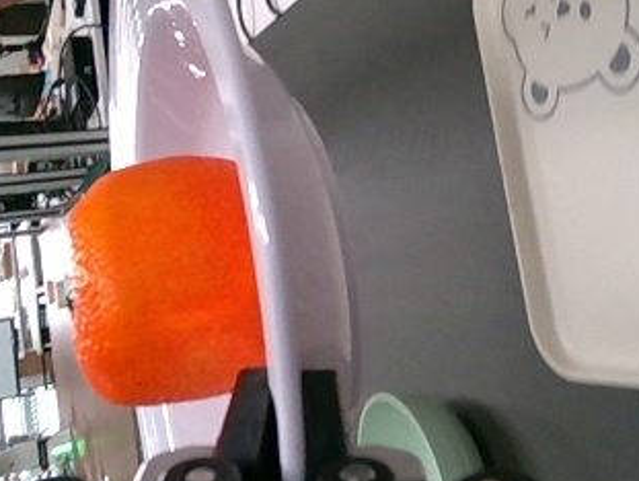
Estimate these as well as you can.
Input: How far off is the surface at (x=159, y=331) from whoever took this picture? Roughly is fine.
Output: about 19 centimeters
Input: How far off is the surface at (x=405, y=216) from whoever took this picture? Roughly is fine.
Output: about 66 centimeters
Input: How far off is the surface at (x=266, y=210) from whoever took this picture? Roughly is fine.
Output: about 14 centimeters
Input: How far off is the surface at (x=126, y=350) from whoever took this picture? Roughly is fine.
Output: about 19 centimeters
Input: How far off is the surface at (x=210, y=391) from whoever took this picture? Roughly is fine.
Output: about 20 centimeters
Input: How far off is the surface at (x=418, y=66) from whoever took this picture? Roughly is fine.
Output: about 61 centimeters
